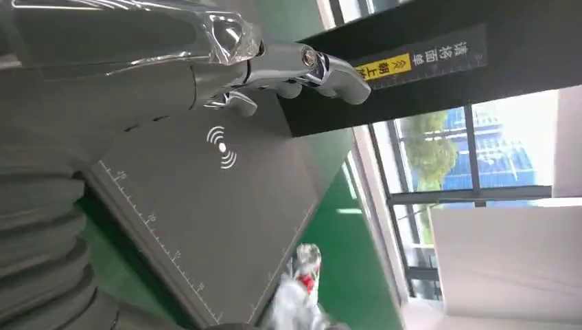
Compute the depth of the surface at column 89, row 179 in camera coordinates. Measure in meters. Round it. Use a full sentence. The surface at column 89, row 179 is at a depth of 0.21m.
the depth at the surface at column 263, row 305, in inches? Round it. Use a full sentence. In camera coordinates, the surface at column 263, row 305 has a depth of 14in.
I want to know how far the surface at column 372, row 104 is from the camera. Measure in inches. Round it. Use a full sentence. The estimated depth of the surface at column 372, row 104 from the camera is 14in.
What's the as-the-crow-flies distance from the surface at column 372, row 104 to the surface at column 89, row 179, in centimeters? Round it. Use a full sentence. A straight line from the surface at column 372, row 104 to the surface at column 89, row 179 would be 30cm long.
